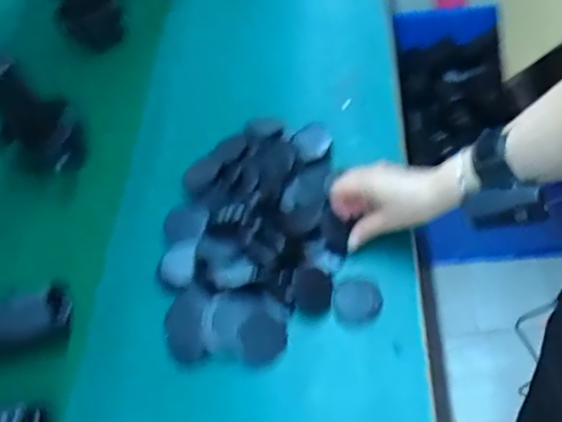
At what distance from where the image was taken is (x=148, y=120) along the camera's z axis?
125.8cm

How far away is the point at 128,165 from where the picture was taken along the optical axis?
54.27 inches

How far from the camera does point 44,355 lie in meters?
0.623

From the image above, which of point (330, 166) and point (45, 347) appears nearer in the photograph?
point (45, 347)

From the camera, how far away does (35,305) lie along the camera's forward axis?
2.058 feet

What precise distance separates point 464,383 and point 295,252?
80.9cm

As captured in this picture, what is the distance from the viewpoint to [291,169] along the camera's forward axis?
2.233ft

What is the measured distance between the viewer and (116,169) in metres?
1.380

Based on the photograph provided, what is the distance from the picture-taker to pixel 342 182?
598 mm

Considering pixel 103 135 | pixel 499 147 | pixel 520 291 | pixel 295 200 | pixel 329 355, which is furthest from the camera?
pixel 520 291

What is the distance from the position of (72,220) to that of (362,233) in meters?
1.340

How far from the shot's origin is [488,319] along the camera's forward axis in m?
1.348

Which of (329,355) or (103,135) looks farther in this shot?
(103,135)

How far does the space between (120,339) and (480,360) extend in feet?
2.987

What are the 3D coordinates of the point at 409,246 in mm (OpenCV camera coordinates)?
(135, 37, 594)

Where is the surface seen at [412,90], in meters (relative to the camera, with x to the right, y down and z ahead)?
(0.332, -0.302, 1.414)

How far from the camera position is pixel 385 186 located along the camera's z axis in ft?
1.876

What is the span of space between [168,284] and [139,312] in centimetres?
4.0

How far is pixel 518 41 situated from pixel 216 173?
31.64 inches

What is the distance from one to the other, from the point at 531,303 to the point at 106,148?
3.465 feet

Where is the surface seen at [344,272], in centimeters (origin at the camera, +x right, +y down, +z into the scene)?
(6.7, 6.5, 60.3)

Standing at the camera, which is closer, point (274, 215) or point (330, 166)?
point (274, 215)

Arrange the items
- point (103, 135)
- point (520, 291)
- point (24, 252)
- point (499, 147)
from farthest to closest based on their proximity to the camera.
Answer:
point (24, 252) > point (520, 291) > point (103, 135) > point (499, 147)
